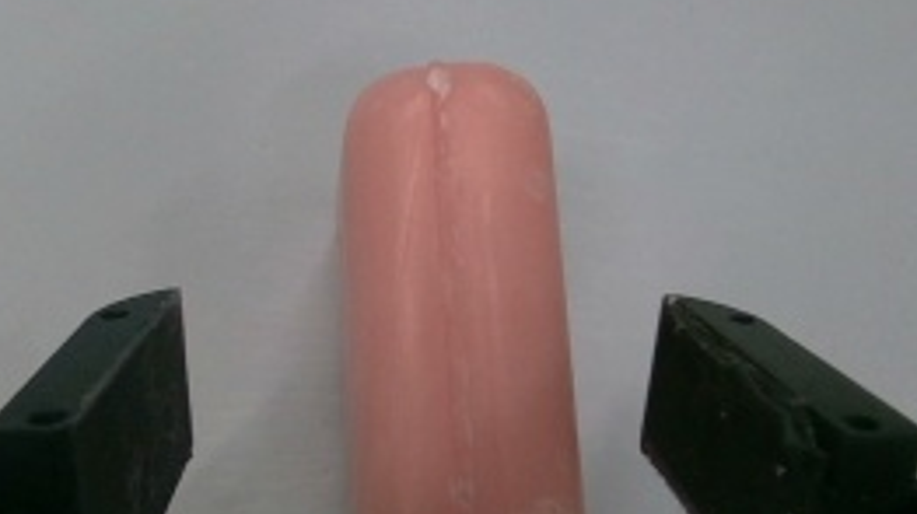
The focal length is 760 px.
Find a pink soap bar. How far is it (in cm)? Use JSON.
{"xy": [467, 463], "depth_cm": 9.3}
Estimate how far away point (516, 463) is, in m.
0.093
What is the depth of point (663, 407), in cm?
10.5
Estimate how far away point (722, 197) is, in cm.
16.1
